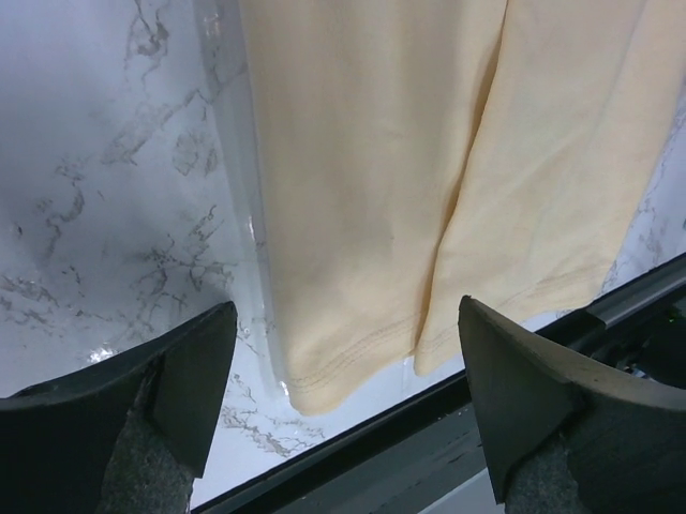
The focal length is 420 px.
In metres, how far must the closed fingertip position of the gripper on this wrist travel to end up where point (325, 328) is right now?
0.03

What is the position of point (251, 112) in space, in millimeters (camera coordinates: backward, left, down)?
(-121, 28, -42)

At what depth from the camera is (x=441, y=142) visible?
0.532 feet

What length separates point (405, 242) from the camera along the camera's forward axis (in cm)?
18.0

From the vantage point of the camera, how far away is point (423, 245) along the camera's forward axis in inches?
7.33

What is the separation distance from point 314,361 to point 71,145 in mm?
114

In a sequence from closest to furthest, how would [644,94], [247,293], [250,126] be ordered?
1. [250,126]
2. [247,293]
3. [644,94]

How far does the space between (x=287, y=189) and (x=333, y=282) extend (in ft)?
0.16

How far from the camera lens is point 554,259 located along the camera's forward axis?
23.2 centimetres

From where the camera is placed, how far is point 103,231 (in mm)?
117

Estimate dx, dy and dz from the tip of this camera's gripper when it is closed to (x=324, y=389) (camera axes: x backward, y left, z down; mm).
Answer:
(-33, 9, 38)

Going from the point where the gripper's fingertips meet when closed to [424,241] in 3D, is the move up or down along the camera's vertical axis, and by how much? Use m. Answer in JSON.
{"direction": "up", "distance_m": 0.026}

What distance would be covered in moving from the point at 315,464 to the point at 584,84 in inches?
9.39

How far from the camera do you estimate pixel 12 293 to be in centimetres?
11.3

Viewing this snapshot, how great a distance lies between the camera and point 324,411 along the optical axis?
0.620ft

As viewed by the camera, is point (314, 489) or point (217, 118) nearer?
point (217, 118)

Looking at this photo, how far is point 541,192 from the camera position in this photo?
20.3 cm

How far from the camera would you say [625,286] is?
1.164 ft

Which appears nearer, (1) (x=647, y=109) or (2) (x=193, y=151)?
(2) (x=193, y=151)

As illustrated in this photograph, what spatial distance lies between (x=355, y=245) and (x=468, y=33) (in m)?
0.09

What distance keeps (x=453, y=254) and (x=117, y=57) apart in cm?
14.4

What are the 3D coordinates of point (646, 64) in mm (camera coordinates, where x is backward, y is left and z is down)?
(-203, -145, -95)

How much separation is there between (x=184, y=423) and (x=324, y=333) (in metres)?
0.08

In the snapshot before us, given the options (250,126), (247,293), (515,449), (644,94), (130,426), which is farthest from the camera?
(644,94)

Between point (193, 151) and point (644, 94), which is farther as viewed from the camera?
point (644, 94)

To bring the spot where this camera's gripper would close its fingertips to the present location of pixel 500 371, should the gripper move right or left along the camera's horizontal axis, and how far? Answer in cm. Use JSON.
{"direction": "right", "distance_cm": 4.1}

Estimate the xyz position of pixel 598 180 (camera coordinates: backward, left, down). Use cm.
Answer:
(-22.4, -13.4, -4.2)
